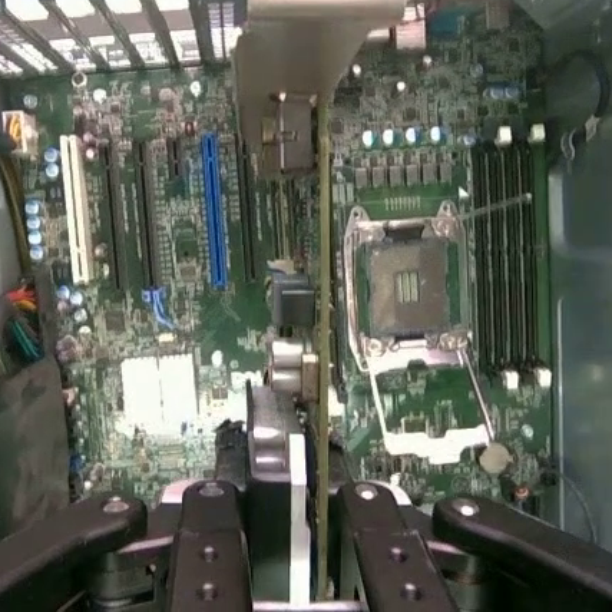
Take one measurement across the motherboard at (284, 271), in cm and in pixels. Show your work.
True size ≈ 30.4 cm
Opposite edges: (57, 299), (546, 239)
Apparent size = √((546 − 57)² + (299 − 239)²) = 493 px
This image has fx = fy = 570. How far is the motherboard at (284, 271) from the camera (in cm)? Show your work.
Distance = focal length × true size ÷ apparent size = 570 × 30.4 ÷ 493 = 35.1 cm
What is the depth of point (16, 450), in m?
0.264
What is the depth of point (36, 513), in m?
0.281
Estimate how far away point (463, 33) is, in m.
0.338
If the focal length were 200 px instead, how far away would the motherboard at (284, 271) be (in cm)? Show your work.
Distance = focal length × true size ÷ apparent size = 200 × 30.4 ÷ 493 = 12.3 cm
